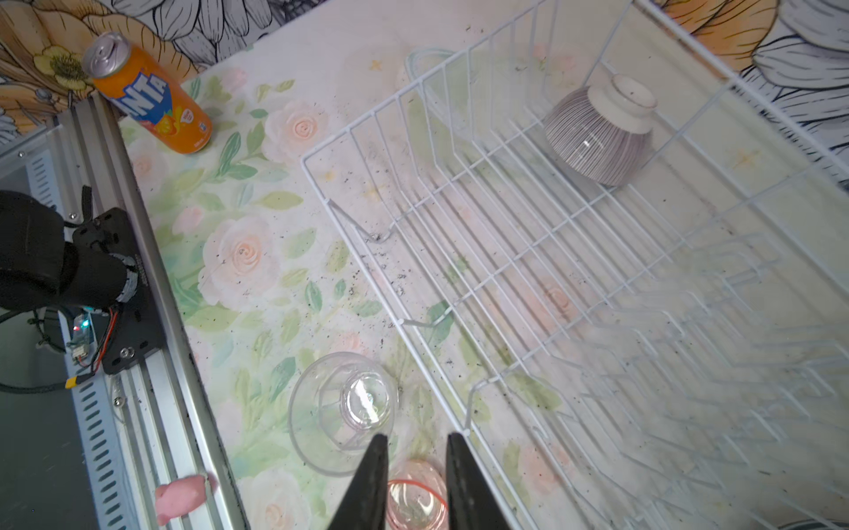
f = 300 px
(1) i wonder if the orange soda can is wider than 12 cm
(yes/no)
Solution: No.
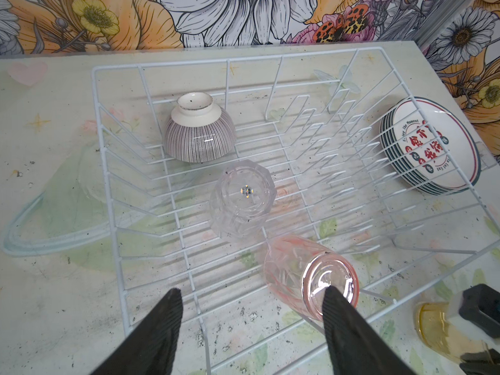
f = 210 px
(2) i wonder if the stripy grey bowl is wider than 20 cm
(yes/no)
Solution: No.
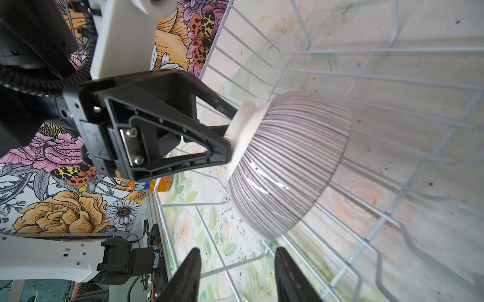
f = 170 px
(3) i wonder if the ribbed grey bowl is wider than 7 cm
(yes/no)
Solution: No.
